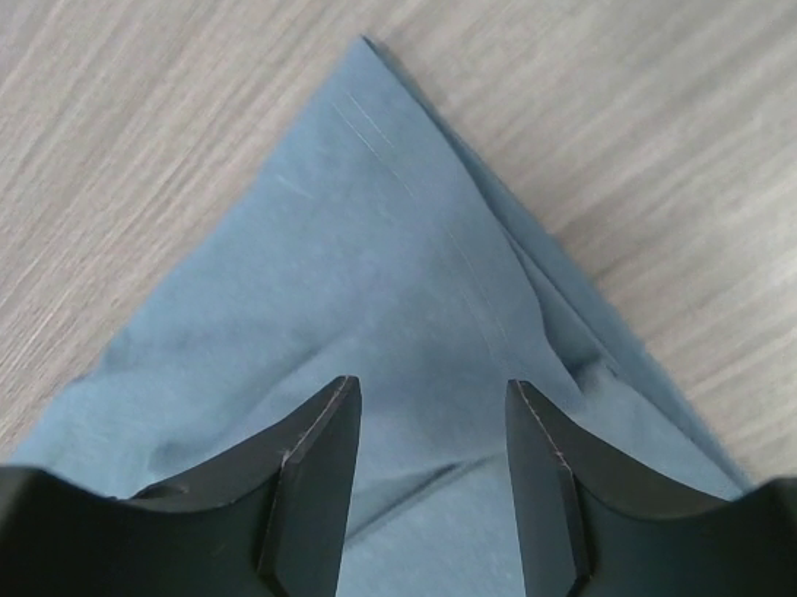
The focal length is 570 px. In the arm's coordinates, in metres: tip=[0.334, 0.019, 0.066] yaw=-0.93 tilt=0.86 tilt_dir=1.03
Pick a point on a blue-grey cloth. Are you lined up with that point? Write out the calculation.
Blue-grey cloth: at (377, 260)
Where the gripper would land if lowered straight down: (490, 367)
Error right in the image ~ -0.042 m
Error up in the image ~ 0.036 m
Image right, in the arm's axes = (cos(yaw), sin(yaw)) = (cos(-0.93), sin(-0.93)) = (0.598, -0.802)
Image up, in the arm's axes = (-sin(yaw), cos(yaw)) = (0.802, 0.598)
Move = error right * image right + error up * image up = -0.042 * (0.598, -0.802) + 0.036 * (0.802, 0.598) = (0.004, 0.055) m
New position = tip + move = (0.334, 0.019) + (0.004, 0.055) = (0.338, 0.074) m
Length of the move = sqrt(0.004**2 + 0.055**2) = 0.055 m
Lined up (within 0.02 m)? 0.055 >= 0.02, so no
